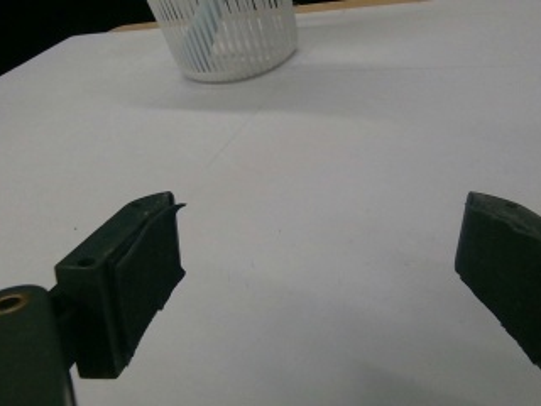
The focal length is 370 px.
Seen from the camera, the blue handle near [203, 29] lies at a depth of 0.30 meters.
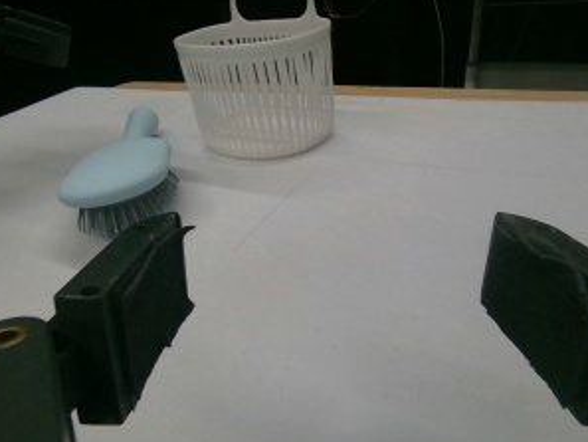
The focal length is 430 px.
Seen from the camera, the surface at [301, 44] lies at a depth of 0.31 meters.
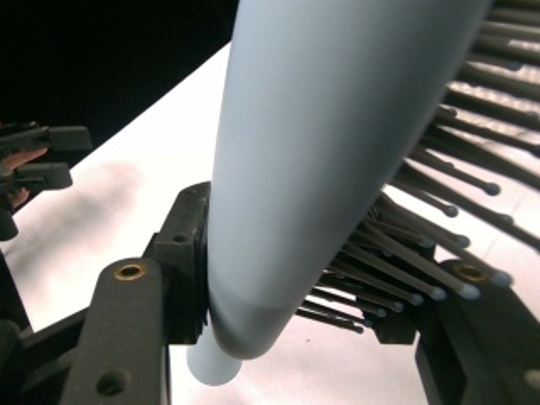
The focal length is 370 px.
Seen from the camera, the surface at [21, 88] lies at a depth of 0.91 meters.
